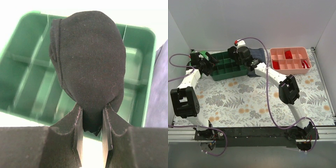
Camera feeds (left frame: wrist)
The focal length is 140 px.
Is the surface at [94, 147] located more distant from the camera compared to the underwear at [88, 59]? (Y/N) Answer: Y
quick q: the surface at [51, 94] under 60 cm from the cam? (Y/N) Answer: Y
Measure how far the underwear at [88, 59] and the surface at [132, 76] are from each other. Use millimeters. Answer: 231 mm
